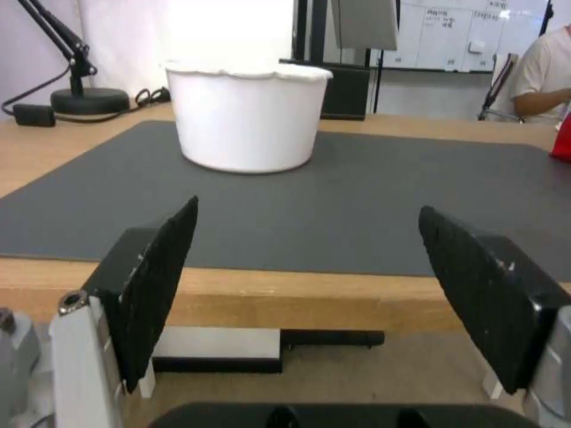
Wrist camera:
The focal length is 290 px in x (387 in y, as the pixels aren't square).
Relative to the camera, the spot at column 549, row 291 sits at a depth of 7.3 centimetres.
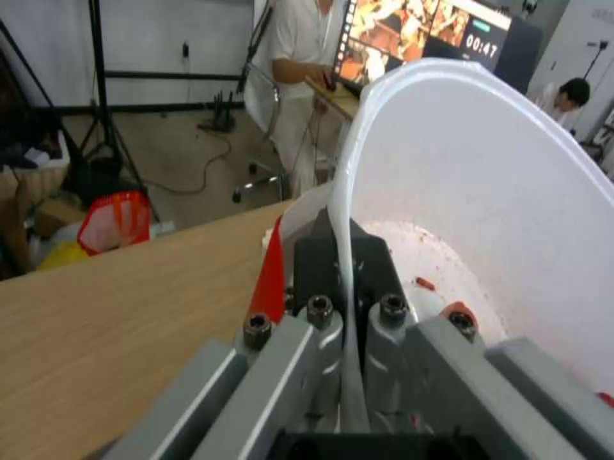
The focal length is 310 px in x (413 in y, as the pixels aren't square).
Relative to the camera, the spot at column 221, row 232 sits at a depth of 65.8 centimetres.
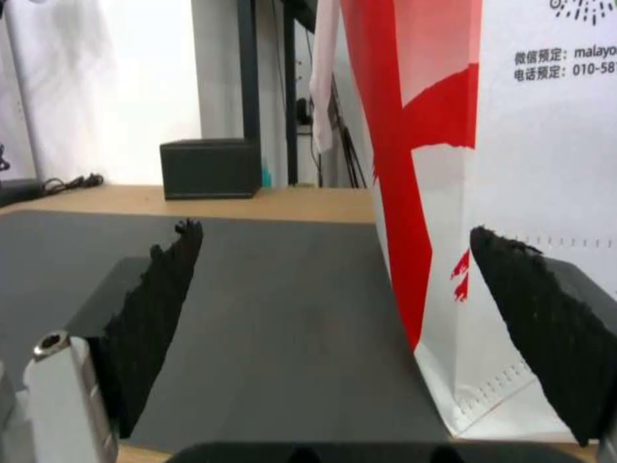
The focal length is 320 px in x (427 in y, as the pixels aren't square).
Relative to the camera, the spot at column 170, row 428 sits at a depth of 23.2 centimetres.
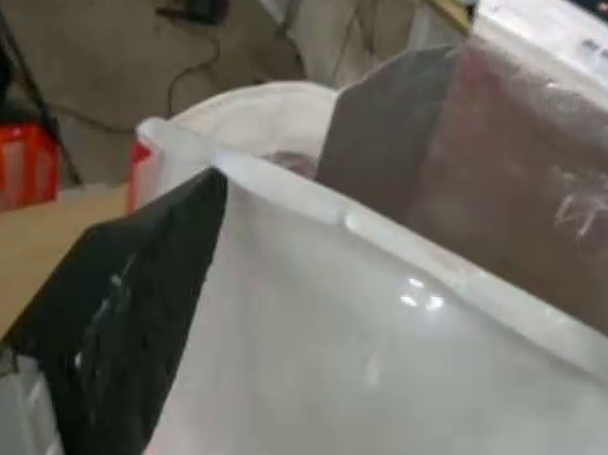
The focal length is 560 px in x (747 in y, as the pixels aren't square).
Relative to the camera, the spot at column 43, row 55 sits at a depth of 232.7 centimetres.
